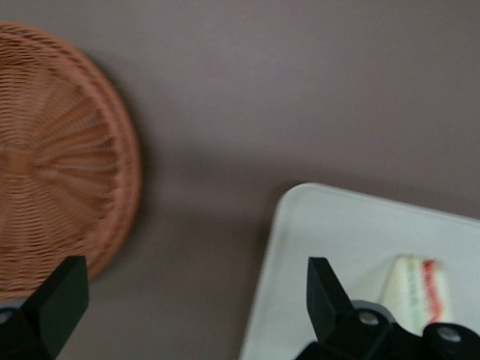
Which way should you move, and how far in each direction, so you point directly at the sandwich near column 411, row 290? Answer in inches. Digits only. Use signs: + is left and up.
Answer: (-8.6, -6.1)
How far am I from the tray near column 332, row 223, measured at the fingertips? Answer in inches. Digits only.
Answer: 11.3
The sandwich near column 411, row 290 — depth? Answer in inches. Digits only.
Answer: 16.4
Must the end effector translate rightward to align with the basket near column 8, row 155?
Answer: No.
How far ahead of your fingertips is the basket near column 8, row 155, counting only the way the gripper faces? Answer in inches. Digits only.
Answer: 10.3
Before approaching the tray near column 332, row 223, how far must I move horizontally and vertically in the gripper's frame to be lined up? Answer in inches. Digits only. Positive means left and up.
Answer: (-5.1, -3.2)
